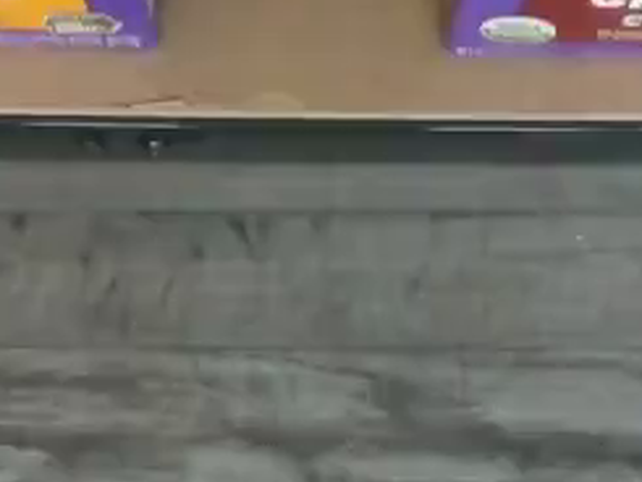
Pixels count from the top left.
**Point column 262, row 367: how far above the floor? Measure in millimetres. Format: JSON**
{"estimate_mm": 0}

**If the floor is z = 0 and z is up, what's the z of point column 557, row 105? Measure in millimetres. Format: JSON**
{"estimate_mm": 67}

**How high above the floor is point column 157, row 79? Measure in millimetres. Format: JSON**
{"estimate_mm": 68}

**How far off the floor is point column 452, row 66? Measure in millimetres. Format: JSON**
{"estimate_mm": 68}

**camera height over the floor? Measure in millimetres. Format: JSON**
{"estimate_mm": 533}

